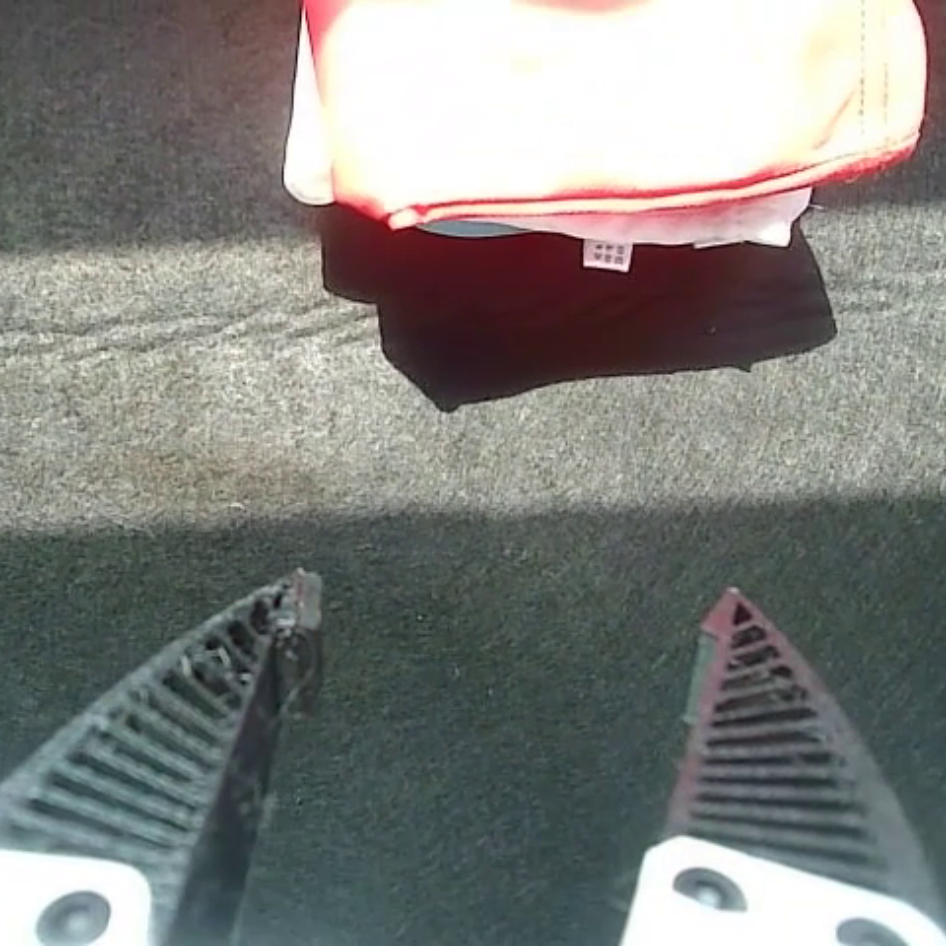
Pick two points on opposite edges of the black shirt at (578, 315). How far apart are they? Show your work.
Physical span ~ 15.8 cm
Endpoints: (378, 308), (835, 324)
Apparent span = sqrt((835 - 378)**2 + (324 - 308)**2) = 457 px
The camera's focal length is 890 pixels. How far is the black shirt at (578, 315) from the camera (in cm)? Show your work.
Distance from the camera = focal length * physical span / apparent span = 890 * 15.8 / 457 = 30.8 cm
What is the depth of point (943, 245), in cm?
31.5
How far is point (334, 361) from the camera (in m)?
0.301
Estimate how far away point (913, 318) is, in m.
0.312
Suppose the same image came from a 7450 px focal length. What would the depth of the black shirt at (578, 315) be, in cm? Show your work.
Distance from the camera = focal length * physical span / apparent span = 7450 * 15.8 / 457 = 257.6 cm
